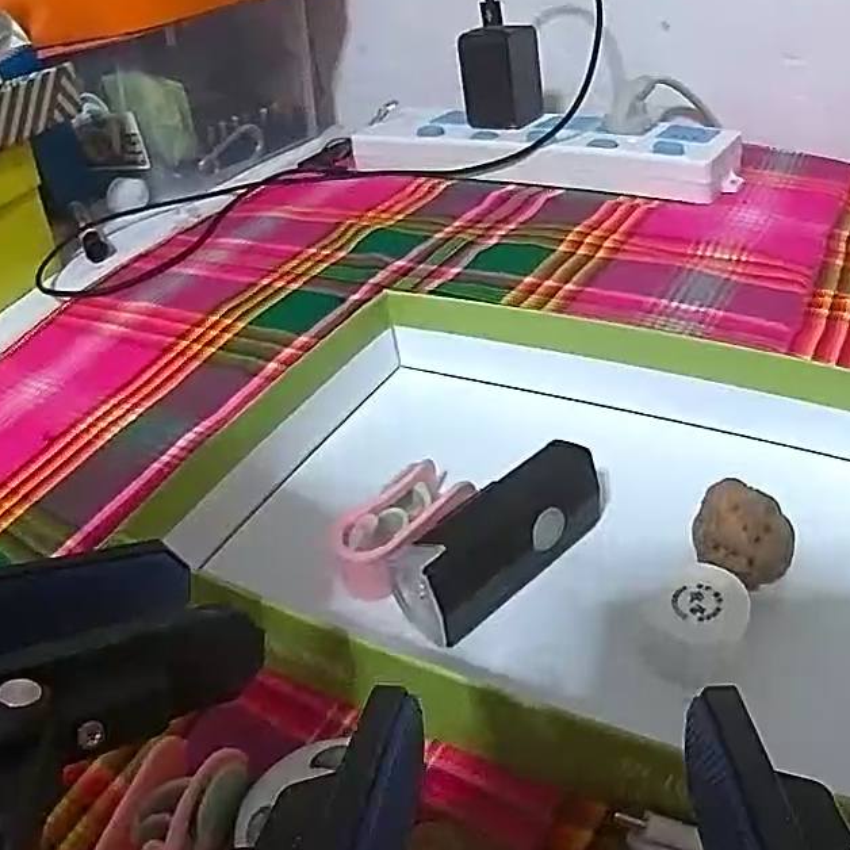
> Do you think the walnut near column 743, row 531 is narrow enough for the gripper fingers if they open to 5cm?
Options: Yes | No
Yes
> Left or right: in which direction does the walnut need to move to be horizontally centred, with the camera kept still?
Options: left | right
left
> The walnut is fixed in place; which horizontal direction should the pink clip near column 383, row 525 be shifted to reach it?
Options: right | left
right
